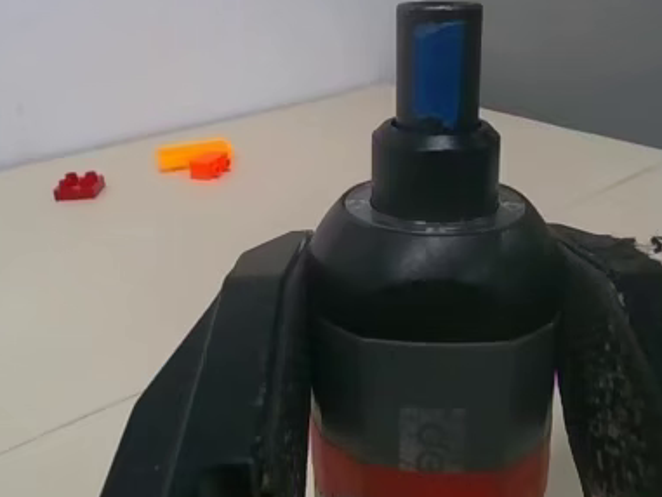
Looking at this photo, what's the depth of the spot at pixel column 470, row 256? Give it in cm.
7.9 cm.
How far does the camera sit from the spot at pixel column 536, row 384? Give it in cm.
8.4 cm.
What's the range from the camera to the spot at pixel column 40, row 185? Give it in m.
0.595 m.
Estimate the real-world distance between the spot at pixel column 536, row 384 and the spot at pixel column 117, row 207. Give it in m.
0.493 m.
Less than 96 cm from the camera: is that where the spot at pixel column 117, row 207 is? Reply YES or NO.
YES.
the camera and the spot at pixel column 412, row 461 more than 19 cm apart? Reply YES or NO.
NO.
